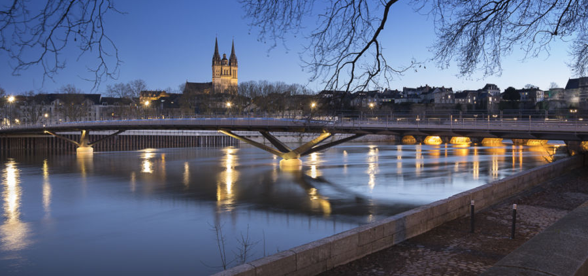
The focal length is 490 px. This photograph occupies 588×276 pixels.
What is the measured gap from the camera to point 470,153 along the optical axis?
57.2 meters

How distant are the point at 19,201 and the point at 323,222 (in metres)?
14.4

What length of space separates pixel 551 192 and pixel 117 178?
25.6 meters

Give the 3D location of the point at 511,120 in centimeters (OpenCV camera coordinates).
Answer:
(1145, -91, 2564)

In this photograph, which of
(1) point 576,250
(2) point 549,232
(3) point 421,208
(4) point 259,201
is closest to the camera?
(1) point 576,250

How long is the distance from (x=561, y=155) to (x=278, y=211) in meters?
39.2

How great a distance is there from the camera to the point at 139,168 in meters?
39.8

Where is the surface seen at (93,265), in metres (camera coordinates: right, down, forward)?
(-4.79, 3.03, 11.48)

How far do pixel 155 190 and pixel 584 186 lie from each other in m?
19.7

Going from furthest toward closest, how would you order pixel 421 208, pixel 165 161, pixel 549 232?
pixel 165 161 > pixel 421 208 > pixel 549 232

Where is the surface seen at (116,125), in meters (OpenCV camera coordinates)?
(-18.70, -1.34, 50.98)

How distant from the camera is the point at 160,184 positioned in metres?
28.6

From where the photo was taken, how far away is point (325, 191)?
975 inches

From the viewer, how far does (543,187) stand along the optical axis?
57.8 ft

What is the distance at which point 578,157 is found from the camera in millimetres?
25934

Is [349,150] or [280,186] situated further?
[349,150]

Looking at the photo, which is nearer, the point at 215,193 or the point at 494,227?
the point at 494,227

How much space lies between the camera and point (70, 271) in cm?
1096

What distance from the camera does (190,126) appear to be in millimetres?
41269

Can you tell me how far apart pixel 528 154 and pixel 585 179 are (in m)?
36.5

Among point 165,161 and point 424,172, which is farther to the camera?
point 165,161

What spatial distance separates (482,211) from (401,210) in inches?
244

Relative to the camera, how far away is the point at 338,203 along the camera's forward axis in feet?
67.9
